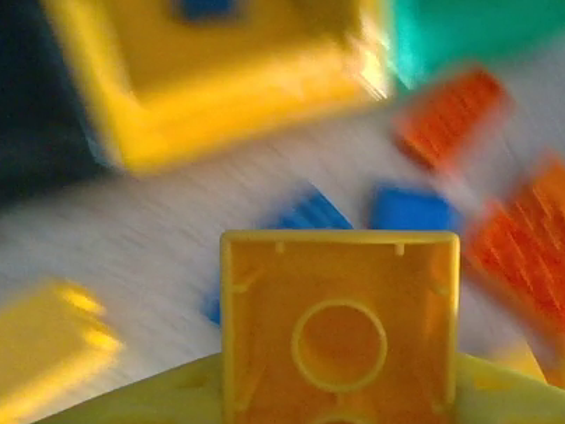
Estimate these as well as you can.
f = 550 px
1. the depth at the point at (374,335) (inches)? Return JSON.
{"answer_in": 2.9}
2. Checking: how far is the glossy yellow brick seen at (339,332) from my camera right now (inches)? Return JSON.
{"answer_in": 2.9}
3. Give me the range from the camera to the point at (280,237). Give it in inches. Return JSON.
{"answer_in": 2.8}
4. camera to the point at (432,186) distance pls
Give it in inches. Return JSON.
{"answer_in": 10.4}
